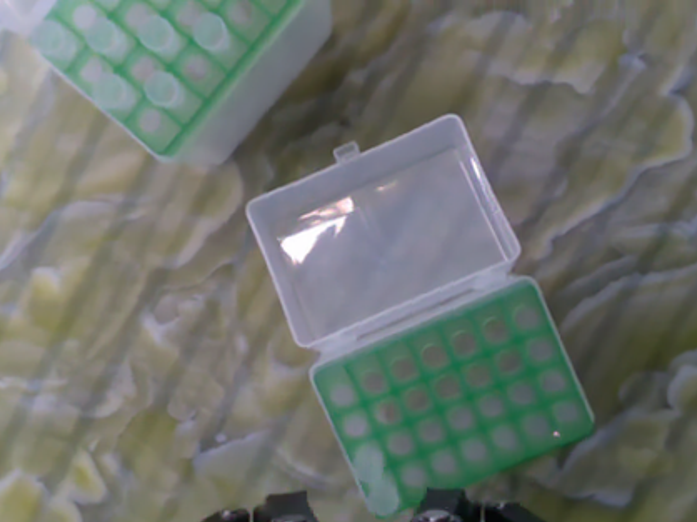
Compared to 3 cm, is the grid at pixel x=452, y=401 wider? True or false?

True

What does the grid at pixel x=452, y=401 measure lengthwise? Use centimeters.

Roughly 12.1 cm

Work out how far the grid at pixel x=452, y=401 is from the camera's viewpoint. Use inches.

Roughly 15.0 in

